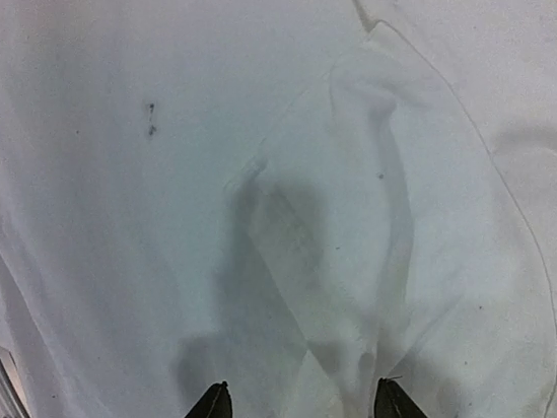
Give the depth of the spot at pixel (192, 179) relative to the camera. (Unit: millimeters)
152 millimeters.
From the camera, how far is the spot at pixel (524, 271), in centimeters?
13.4 centimeters.
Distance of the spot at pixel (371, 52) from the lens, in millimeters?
136 millimeters.
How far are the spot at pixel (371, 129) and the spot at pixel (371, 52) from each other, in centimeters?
3.5 centimeters.
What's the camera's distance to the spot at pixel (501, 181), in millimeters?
132 millimeters.
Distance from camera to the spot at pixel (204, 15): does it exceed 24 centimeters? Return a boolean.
False
